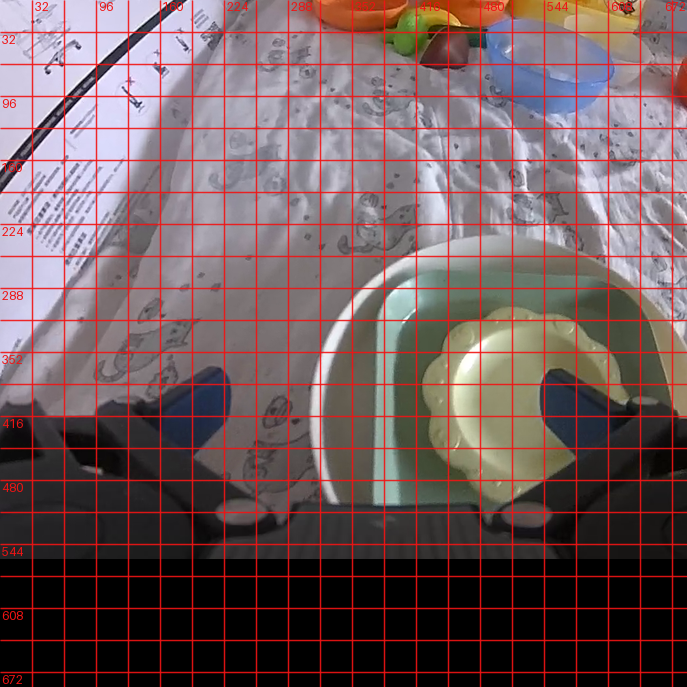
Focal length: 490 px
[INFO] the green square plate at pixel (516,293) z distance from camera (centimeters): 23.7
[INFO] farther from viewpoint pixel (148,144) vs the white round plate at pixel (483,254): pixel (148,144)
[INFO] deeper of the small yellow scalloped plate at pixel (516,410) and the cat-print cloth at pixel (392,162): cat-print cloth
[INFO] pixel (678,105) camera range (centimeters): 37.6
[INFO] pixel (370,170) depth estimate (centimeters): 30.5
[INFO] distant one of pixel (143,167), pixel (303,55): pixel (303,55)
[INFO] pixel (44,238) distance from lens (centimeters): 26.2
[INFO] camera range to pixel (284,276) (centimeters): 26.0
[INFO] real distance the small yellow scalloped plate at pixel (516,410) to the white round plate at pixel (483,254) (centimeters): 8.4
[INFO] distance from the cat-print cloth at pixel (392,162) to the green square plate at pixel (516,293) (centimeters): 12.3
